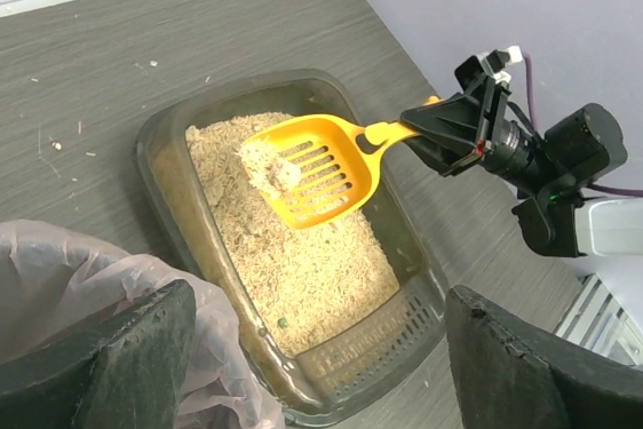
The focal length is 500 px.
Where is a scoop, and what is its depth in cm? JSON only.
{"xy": [334, 148], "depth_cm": 47.1}
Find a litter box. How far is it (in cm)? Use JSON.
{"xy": [327, 382], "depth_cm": 45.4}
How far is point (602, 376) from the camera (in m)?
0.07
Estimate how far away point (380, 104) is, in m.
0.73
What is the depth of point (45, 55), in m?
0.52
